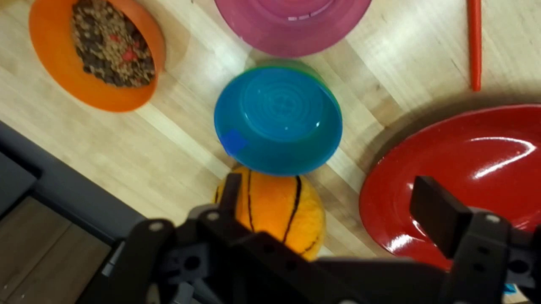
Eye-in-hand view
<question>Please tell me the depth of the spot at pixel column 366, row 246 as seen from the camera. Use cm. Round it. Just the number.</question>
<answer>46</answer>
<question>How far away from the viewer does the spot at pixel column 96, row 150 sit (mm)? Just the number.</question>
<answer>430</answer>
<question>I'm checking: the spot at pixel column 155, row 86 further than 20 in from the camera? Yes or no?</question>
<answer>No.</answer>
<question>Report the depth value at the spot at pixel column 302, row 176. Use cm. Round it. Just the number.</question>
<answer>39</answer>
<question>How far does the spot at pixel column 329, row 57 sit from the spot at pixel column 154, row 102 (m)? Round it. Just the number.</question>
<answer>0.20</answer>
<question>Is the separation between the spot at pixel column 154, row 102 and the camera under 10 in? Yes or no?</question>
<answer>No.</answer>
